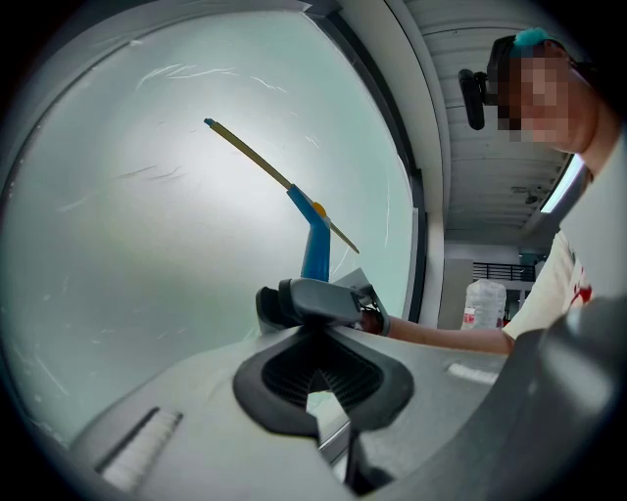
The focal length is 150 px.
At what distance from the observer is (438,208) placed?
1.778 metres

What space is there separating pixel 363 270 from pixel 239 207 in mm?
349

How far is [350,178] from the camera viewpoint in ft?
1.078

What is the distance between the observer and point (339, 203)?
296mm

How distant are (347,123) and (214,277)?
46.7 centimetres

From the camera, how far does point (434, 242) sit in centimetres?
180.9

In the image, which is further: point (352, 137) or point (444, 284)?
point (444, 284)

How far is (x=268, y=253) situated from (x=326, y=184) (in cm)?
17.3

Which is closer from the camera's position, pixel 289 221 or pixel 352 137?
pixel 289 221

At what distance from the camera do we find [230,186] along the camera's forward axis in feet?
0.462

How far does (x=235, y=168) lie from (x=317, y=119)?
0.220 metres

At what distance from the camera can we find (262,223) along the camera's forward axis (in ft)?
0.568

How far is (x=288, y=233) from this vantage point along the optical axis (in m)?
0.204

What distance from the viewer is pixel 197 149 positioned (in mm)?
108

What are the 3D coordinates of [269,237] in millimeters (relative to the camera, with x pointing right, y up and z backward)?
(-58, 19, -182)

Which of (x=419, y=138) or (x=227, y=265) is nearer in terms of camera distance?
(x=227, y=265)

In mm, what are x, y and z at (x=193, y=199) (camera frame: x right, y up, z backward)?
(-118, 52, -114)
